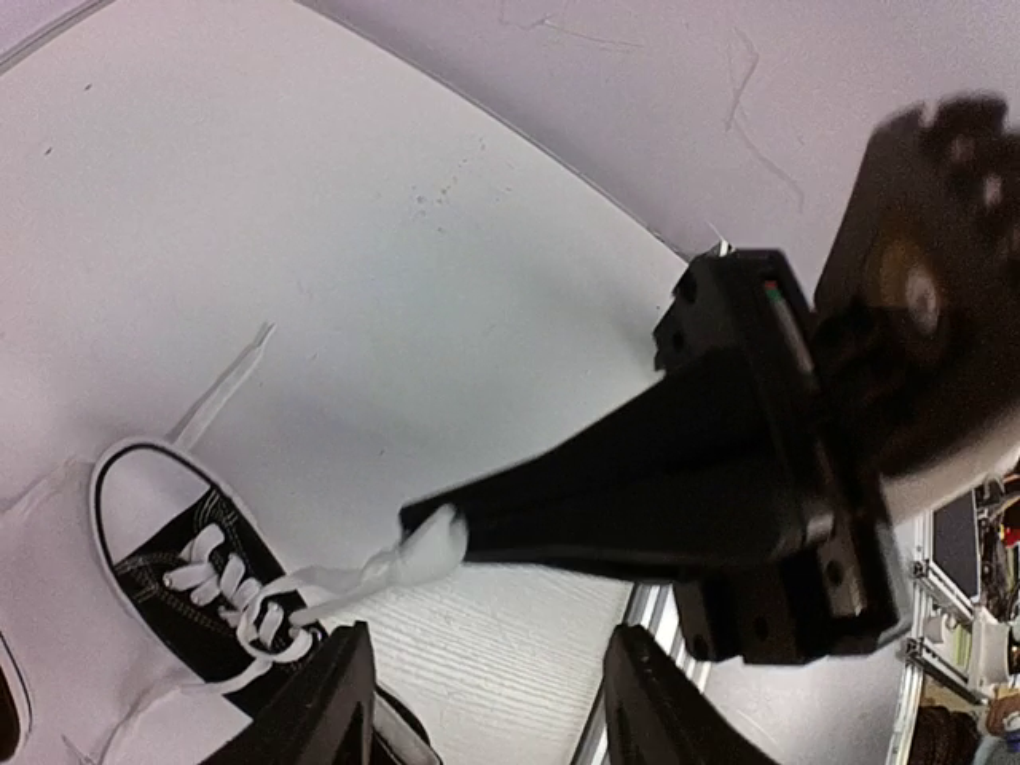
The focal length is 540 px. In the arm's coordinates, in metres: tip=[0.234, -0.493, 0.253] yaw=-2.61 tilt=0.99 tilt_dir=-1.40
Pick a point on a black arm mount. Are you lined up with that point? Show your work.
Black arm mount: at (727, 485)
Spot straight below the gripper: (308, 619)
Offset right in the image ~ 0.040 m
Offset up in the image ~ 0.030 m
Image right, in the arm's axes = (cos(yaw), sin(yaw)) = (cos(-2.61), sin(-2.61)) = (-0.862, -0.507)
Image up, in the arm's axes = (-sin(yaw), cos(yaw)) = (0.507, -0.862)
Move = offset right * image right + offset up * image up = 0.040 * (-0.862, -0.507) + 0.030 * (0.507, -0.862) = (-0.019, -0.046) m
New position = tip + move = (0.234, -0.493) + (-0.019, -0.046) = (0.215, -0.539) m
Length of the move = sqrt((-0.019)**2 + (-0.046)**2) = 0.050 m
Lined up (within 0.02 m)? 0.050 >= 0.02, so no
